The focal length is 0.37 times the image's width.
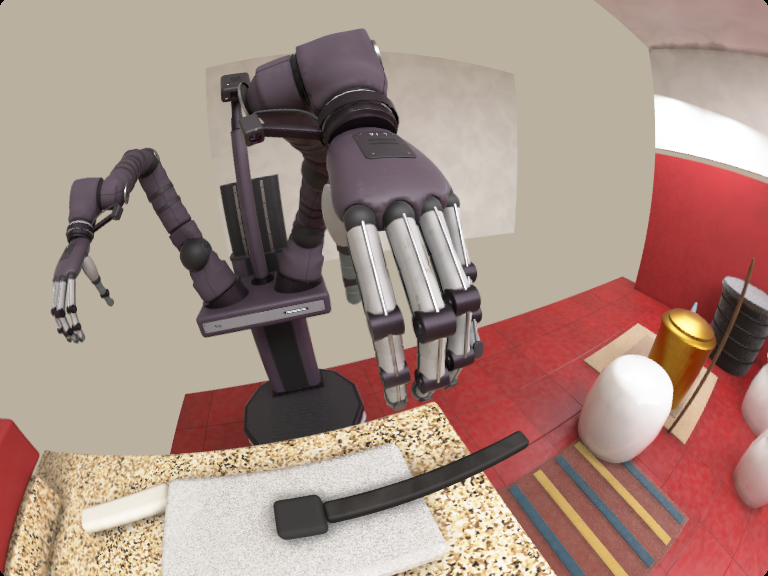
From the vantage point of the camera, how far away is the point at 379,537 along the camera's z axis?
235 millimetres

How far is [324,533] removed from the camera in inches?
9.28

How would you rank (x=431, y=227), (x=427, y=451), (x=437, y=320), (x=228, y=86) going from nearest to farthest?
(x=437, y=320) → (x=431, y=227) → (x=427, y=451) → (x=228, y=86)

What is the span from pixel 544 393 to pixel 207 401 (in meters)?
2.167

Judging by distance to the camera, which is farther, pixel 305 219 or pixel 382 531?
pixel 305 219

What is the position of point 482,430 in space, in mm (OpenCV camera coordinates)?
(522, 755, 1335)

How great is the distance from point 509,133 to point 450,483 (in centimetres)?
499.5

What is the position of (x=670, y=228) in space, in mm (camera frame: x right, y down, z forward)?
(3052, -634, 1926)

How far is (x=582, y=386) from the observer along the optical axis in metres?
1.476

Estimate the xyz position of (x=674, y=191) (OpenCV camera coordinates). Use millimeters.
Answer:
(3022, -1004, 1767)

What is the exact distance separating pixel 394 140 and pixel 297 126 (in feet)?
0.299

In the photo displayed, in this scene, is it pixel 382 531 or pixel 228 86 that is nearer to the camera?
pixel 382 531

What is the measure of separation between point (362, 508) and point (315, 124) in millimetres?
439

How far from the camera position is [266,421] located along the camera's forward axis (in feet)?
3.827

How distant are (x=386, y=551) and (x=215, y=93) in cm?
405.6

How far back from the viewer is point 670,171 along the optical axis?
1.743 meters

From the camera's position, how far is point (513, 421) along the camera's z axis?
135.3 cm

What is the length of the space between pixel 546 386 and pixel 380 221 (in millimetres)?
1853

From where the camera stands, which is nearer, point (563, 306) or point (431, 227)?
point (431, 227)

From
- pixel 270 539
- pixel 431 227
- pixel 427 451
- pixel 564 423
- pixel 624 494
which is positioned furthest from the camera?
pixel 564 423

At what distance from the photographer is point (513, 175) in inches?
168.30

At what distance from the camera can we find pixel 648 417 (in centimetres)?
78.4

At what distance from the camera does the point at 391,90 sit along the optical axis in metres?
3.184
